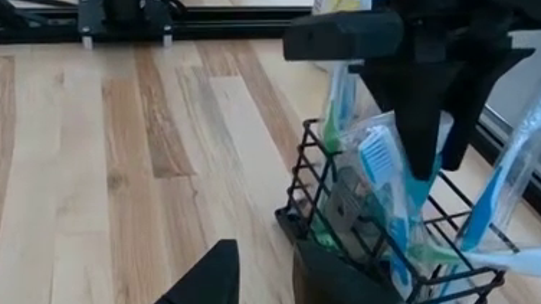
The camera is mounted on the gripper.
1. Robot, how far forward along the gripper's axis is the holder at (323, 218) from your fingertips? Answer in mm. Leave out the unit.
214
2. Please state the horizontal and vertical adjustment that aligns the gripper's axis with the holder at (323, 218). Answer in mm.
63 to the right, then 91 down
